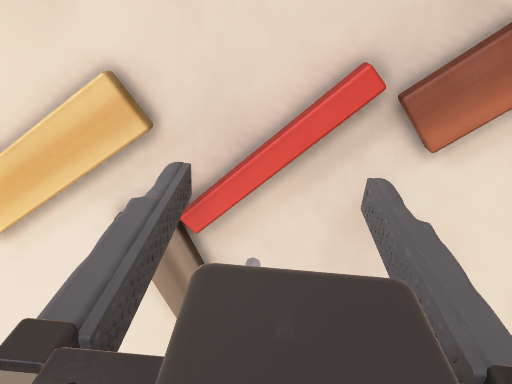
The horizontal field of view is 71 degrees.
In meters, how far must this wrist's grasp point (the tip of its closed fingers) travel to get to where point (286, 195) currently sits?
0.041

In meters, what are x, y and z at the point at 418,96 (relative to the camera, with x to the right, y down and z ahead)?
(0.077, -0.045, 0.169)

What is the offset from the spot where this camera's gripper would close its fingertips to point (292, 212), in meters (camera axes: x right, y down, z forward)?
(0.012, 0.015, 0.045)

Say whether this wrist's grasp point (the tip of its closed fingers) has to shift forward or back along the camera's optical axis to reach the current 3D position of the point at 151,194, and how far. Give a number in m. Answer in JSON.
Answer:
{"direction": "back", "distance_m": 0.035}

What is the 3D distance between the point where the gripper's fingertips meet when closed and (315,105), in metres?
0.045

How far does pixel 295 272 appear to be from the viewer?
0.050m

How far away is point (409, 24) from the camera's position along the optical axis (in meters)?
0.165

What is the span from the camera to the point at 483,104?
17.0 centimetres

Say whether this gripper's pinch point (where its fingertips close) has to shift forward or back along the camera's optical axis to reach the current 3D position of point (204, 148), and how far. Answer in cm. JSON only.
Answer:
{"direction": "forward", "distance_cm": 2.9}

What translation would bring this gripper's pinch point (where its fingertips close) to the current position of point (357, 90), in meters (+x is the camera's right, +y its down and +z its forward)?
(0.038, -0.045, -0.001)

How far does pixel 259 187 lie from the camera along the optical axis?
207 mm

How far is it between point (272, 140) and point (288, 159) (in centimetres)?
1.3

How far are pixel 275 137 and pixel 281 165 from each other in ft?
0.049

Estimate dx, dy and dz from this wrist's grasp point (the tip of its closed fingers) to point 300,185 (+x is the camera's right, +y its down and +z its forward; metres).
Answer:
(0.016, -0.001, 0.036)

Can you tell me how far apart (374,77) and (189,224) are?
12.5 cm

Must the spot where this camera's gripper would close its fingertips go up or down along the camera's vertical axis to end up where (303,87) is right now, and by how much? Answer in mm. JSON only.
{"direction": "up", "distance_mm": 50}

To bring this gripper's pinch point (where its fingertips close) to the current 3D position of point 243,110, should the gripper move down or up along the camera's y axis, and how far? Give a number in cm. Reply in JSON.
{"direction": "up", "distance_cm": 4.0}

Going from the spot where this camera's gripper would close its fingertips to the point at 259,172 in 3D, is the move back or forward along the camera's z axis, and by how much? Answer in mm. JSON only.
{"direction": "forward", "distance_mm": 21}

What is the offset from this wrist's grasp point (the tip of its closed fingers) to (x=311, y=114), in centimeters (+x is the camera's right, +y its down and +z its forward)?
(1.7, -3.5, 0.6)

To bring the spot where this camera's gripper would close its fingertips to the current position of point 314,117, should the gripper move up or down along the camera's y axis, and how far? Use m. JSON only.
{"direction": "up", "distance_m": 0.034}
